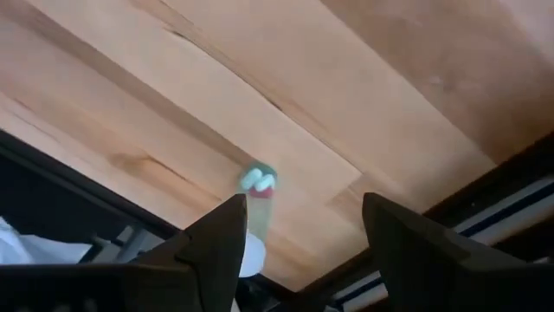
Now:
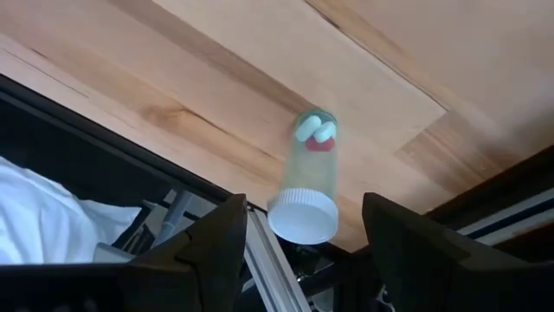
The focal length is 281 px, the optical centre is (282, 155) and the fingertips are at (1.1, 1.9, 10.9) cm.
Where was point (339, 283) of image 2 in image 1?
out of view
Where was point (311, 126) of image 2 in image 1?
[254, 176]
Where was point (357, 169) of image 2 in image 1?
[293, 216]
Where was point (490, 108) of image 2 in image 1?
[394, 173]
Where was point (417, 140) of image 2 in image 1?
[343, 195]
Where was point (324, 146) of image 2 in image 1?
[263, 194]
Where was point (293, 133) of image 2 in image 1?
[239, 181]
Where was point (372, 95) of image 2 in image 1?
[304, 157]
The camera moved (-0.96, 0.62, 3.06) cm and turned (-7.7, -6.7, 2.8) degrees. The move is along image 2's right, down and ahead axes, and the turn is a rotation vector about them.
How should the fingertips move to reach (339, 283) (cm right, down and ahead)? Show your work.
In image 1: out of view, so can't triangulate
Depth ≈ 23.5 cm
Right of the camera = (x - centre x) * depth / focal length = (339 - 282) * 23.5 / 281 = 4.8 cm
Down from the camera = (y - centre y) * depth / focal length = (283 - 155) * 23.5 / 281 = 10.7 cm
Offset = (right, down, depth) - fingertips = (4.8, 10.7, 23.5) - (1.1, 1.9, 10.9) = (3.7, 8.8, 12.6) cm
Would closing now pinch that exact spot? no
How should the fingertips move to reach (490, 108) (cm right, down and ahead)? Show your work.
In image 1: (394, 173)
Lens distortion: small
Without the rotation = (394, 173) rotated by (7.7, 6.7, -2.8) degrees = (434, 128)
Disparity in x = 434 - 490 = -56 px
Pixels from centre = 434 - 282 = 152 px
Depth = (focal length * move right - pixels from centre * move ahead) / disparity = (281 * (-0.96) - 152 * 3.06) / (-56) = (-269.76 - 465.12) / (-56) = -734.88 / (-56) = 13.1 cm
Right of the camera = (x - centre x) * depth / focal length = (490 - 282) * 13.1 / 281 = 9.7 cm
Down from the camera = (y - centre y) * depth / focal length = (108 - 155) * 13.1 / 281 = -2.2 cm
Offset = (right, down, depth) - fingertips = (9.7, -2.2, 13.1) - (1.1, 1.9, 10.9) = (8.6, -4.1, 2.2) cm
Would closing now pinch that exact spot? no
